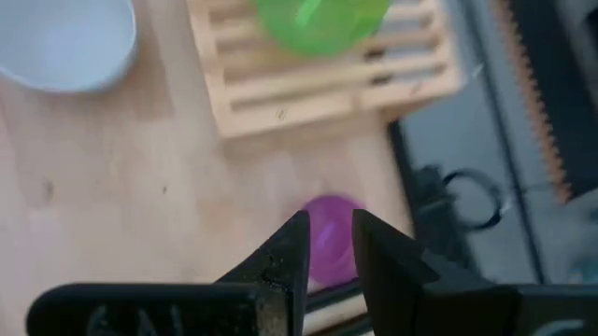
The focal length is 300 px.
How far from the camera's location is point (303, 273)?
0.079 metres

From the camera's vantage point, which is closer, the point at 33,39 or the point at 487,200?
the point at 33,39

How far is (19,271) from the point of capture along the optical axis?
0.350m

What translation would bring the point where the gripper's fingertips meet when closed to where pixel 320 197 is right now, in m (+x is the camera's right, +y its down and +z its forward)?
(0.018, 0.021, 0.326)

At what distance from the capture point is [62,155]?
14.46 inches

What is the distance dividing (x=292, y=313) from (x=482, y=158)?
1704 millimetres

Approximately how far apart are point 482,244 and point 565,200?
0.580m

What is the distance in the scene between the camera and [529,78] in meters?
1.593

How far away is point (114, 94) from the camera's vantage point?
0.385 m

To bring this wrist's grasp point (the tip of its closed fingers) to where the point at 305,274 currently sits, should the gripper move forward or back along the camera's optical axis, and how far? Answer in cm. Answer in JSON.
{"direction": "back", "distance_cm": 2.7}

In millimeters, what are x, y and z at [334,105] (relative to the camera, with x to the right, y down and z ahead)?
(32, -59, 275)

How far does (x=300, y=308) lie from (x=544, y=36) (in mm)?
2192

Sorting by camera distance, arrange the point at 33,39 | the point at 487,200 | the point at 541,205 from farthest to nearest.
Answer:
1. the point at 541,205
2. the point at 487,200
3. the point at 33,39

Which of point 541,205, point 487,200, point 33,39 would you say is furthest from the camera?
point 541,205

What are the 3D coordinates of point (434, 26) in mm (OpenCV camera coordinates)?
(137, -145, 304)

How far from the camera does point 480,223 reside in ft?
4.595

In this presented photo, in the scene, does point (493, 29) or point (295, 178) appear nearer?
point (295, 178)

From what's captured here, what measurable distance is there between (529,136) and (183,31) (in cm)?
178.9

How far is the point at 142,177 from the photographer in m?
0.386

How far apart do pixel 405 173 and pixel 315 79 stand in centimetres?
25.7

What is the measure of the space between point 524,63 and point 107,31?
1.931m

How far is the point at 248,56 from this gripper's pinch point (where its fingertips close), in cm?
19.7

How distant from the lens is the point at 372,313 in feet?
0.281

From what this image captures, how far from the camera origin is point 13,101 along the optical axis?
1.180ft

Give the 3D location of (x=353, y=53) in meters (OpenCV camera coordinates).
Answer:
(0.050, -0.109, 0.283)

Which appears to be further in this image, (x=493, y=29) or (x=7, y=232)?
(x=493, y=29)

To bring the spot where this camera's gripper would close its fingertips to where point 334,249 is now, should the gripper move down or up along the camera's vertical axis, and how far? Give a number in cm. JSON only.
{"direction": "down", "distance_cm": 9.3}
